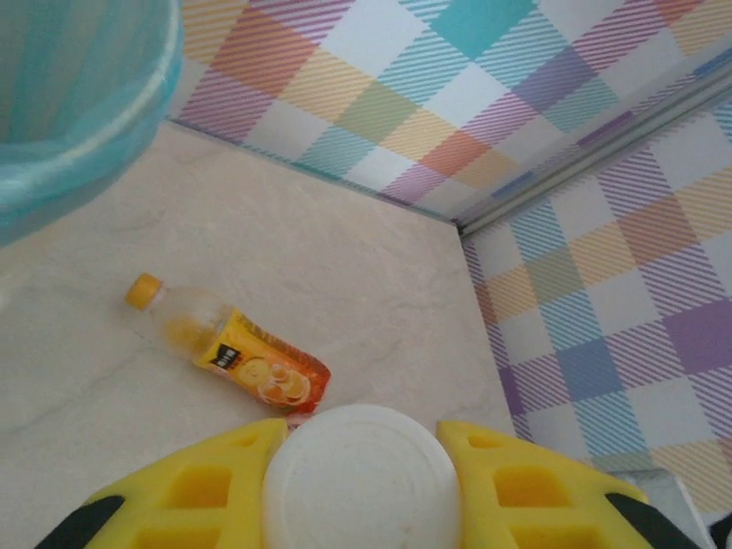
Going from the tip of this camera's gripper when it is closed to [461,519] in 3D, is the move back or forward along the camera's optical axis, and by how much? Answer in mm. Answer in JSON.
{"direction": "back", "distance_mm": 33}

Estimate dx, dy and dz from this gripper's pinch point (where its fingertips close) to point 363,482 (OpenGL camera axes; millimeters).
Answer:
(0, 6, 29)

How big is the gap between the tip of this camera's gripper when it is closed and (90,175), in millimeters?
102

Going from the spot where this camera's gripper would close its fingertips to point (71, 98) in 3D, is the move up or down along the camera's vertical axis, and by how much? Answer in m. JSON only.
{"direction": "up", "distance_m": 0.112}

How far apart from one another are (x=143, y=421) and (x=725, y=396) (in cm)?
72.7

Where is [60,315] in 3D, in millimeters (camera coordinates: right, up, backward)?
(-247, -32, -368)

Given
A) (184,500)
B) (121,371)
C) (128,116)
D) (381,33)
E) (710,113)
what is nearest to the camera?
(184,500)

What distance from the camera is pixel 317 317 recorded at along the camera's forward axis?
21.84 inches

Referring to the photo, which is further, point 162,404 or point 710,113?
point 710,113

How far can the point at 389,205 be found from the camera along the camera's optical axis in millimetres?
766

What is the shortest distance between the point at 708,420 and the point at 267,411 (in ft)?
1.995

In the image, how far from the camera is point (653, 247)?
0.699 meters

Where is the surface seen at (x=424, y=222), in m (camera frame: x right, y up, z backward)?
(0.119, 0.098, -0.819)

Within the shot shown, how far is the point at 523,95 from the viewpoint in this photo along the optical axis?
0.625 m

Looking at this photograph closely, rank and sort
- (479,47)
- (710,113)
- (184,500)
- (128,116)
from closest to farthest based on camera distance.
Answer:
1. (184,500)
2. (128,116)
3. (479,47)
4. (710,113)

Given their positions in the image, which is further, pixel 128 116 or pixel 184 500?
pixel 128 116

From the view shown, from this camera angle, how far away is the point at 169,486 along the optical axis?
0.063m

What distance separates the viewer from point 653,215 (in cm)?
70.5

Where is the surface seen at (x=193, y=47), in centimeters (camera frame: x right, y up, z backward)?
(-17.4, 24.0, -46.7)

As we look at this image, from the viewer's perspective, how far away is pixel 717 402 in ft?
2.024

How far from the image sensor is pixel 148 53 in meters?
0.155

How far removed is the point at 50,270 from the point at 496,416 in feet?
2.096

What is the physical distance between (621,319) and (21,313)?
784 millimetres

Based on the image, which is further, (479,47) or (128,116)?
(479,47)

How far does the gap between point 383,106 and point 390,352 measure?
33.1 cm

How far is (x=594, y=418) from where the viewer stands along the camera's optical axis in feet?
2.383

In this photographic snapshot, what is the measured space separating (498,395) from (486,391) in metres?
0.034
